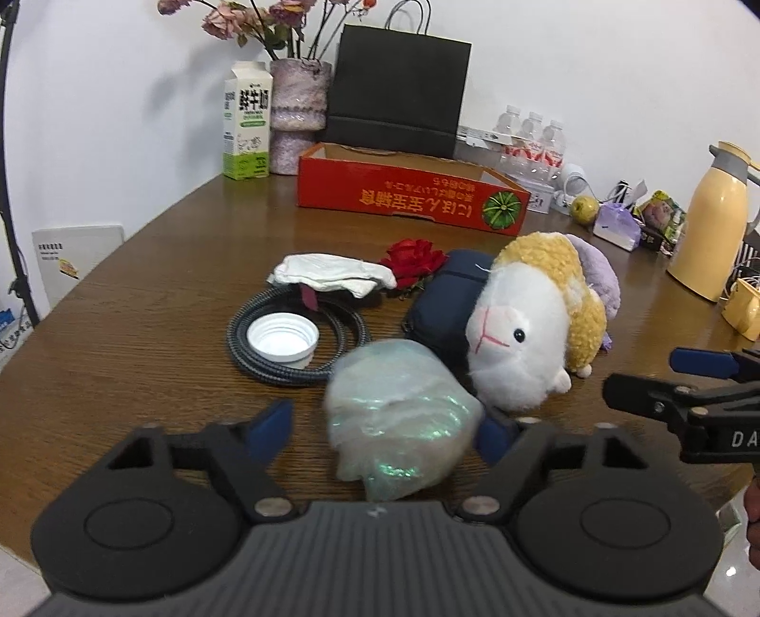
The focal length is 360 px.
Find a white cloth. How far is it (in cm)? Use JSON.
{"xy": [332, 277], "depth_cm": 21.0}
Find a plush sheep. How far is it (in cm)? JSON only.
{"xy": [532, 328], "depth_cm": 15.8}
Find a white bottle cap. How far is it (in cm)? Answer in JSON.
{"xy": [283, 338], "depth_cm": 19.7}
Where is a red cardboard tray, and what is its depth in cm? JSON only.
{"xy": [408, 196], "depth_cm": 45.8}
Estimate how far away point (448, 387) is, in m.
0.127
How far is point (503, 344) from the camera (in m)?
0.153
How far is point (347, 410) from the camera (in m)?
0.117
